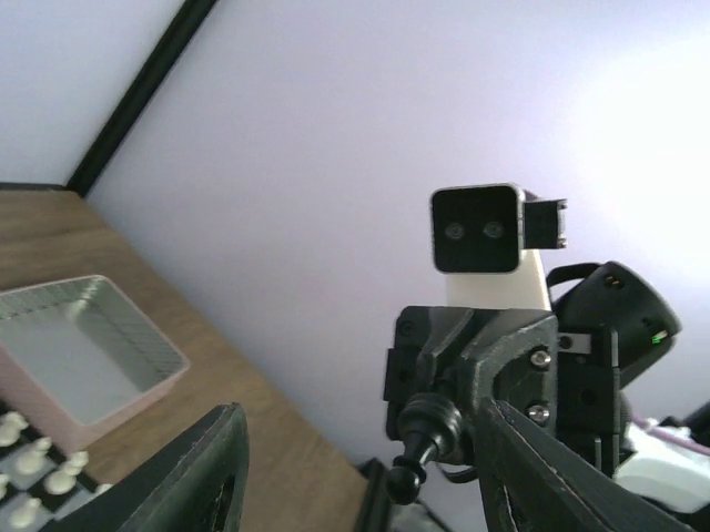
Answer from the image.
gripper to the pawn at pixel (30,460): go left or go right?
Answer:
left
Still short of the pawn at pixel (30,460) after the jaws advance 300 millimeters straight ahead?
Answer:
no
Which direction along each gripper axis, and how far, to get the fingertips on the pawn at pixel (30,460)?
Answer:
277 millimeters to the left; 226 millimeters down; 188 millimeters forward
